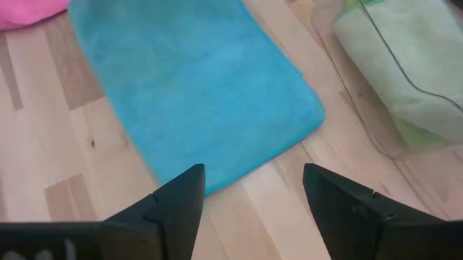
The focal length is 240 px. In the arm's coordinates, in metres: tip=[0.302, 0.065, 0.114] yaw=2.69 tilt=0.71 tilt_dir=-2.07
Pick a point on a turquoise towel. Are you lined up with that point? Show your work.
Turquoise towel: at (214, 100)
Where the gripper would land, going straight down: (237, 195)
Offset right in the image: about -0.027 m
Offset up in the image: about 0.106 m
Image right, in the arm's axes = (cos(yaw), sin(yaw)) = (cos(2.69), sin(2.69)) = (-0.900, 0.436)
Image up, in the arm's axes = (-sin(yaw), cos(yaw)) = (-0.436, -0.900)
Move = offset right * image right + offset up * image up = -0.027 * (-0.900, 0.436) + 0.106 * (-0.436, -0.900) = (-0.022, -0.107) m
Goal = tip + move = (0.302, 0.065) + (-0.022, -0.107) = (0.280, -0.042) m
Distance to move = sqrt((-0.022)^2 + (-0.107)^2) = 0.109 m
Lined up (within 0.02 m)? 0.109 >= 0.02, so no
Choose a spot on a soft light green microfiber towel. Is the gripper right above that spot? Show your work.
Soft light green microfiber towel: at (417, 24)
Where the gripper would land, going straight down: (237, 195)
Offset right in the image: about 0.205 m
Offset up in the image: about 0.187 m
Image right, in the arm's axes = (cos(yaw), sin(yaw)) = (cos(2.69), sin(2.69)) = (-0.900, 0.436)
Image up, in the arm's axes = (-sin(yaw), cos(yaw)) = (-0.436, -0.900)
Move = offset right * image right + offset up * image up = 0.205 * (-0.900, 0.436) + 0.187 * (-0.436, -0.900) = (-0.266, -0.079) m
Goal = tip + move = (0.302, 0.065) + (-0.266, -0.079) = (0.036, -0.014) m
Distance to move = sqrt((-0.266)^2 + (-0.079)^2) = 0.277 m
Lined up (within 0.02 m)? 0.277 >= 0.02, so no
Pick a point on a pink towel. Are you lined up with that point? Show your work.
Pink towel: at (22, 11)
Where the gripper would land, going straight down: (237, 195)
Offset right in the image: about -0.275 m
Offset up in the image: about 0.225 m
Image right, in the arm's axes = (cos(yaw), sin(yaw)) = (cos(2.69), sin(2.69)) = (-0.900, 0.436)
Image up, in the arm's axes = (-sin(yaw), cos(yaw)) = (-0.436, -0.900)
Move = offset right * image right + offset up * image up = -0.275 * (-0.900, 0.436) + 0.225 * (-0.436, -0.900) = (0.149, -0.322) m
Goal = tip + move = (0.302, 0.065) + (0.149, -0.322) = (0.451, -0.257) m
Distance to move = sqrt(0.149^2 + (-0.322)^2) = 0.355 m
Lined up (within 0.02 m)? 0.355 >= 0.02, so no
